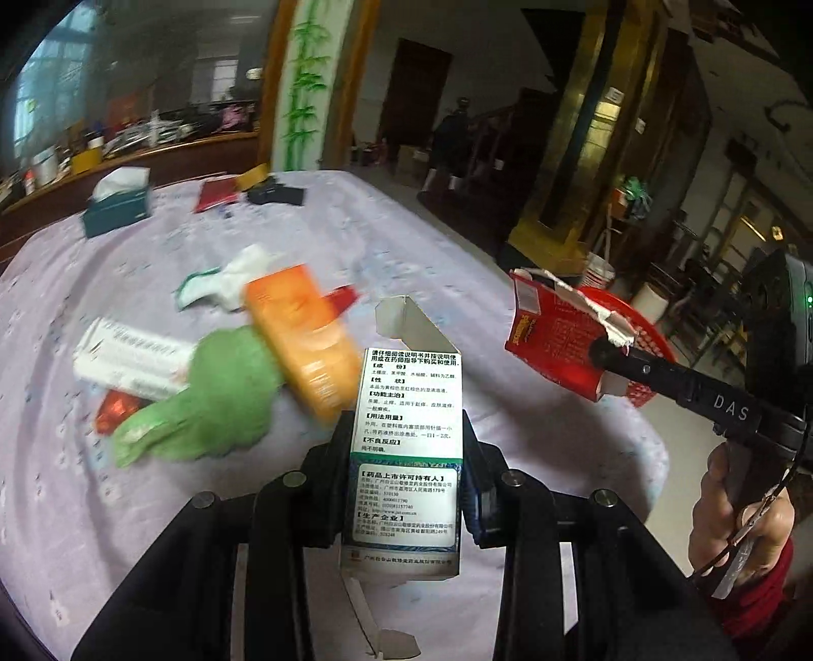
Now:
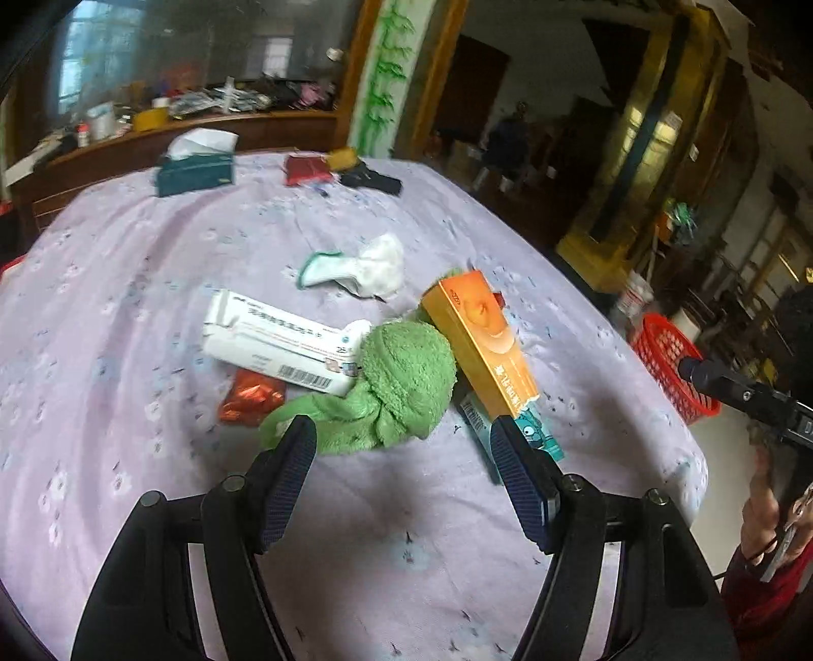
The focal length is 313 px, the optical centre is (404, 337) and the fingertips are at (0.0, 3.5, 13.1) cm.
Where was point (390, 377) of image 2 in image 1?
[200, 383]
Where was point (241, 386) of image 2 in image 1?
[108, 402]
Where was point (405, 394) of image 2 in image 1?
[213, 400]
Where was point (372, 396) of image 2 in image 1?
[191, 404]
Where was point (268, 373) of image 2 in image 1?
[124, 389]
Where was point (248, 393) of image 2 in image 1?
[111, 408]
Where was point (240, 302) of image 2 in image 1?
[107, 328]
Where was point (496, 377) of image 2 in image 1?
[306, 375]
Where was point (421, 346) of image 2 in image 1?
[223, 351]
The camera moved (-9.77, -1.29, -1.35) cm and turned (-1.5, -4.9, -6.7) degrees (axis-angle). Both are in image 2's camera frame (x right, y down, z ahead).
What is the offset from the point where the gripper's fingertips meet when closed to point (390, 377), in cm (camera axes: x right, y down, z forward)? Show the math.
Same point in image 1: (200, 383)
Lens distortion: too large to triangulate
Depth by eye ≈ 17.2 cm
Right of the camera = (x - centre x) * depth / focal length = (390 - 404) * 17.2 / 313 = -0.8 cm
Down from the camera = (y - centre y) * depth / focal length = (377 - 337) * 17.2 / 313 = 2.2 cm
Offset = (right, down, depth) - fingertips = (-0.8, 2.2, 17.2) - (0.0, 3.5, 13.1) = (-0.8, -1.3, 4.1) cm
Would the fingertips close on that exact spot? no
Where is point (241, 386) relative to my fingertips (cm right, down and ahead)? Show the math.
Same point in image 1: (108, 402)
Lens distortion: too large to triangulate
Depth by eye ≈ 17.2 cm
Right of the camera ≈ -10.0 cm
Down from the camera ≈ 3.0 cm
Offset = (right, down, depth) - fingertips = (-10.0, 3.0, 17.2) - (0.0, 3.5, 13.1) = (-10.0, -0.5, 4.1) cm
Would the fingertips close on that exact spot? no
